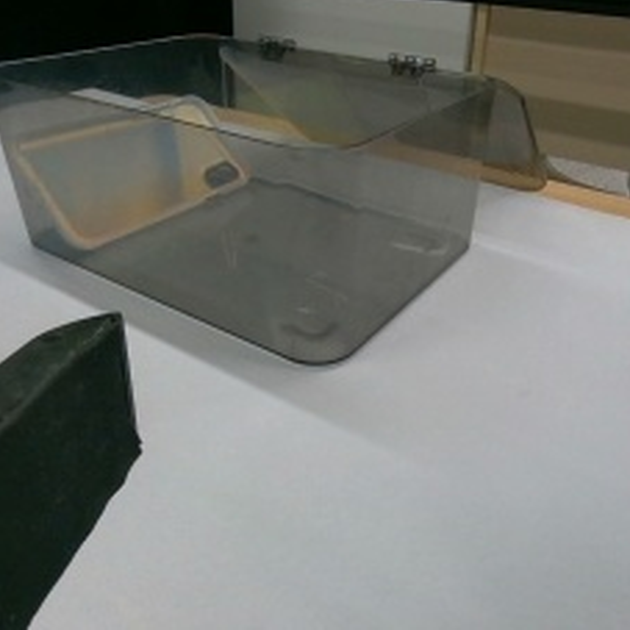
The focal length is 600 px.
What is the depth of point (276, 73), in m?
0.408
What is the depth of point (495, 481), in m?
0.214
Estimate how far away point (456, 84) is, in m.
0.346
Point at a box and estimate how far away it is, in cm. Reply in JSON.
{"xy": [245, 173], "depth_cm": 23.1}
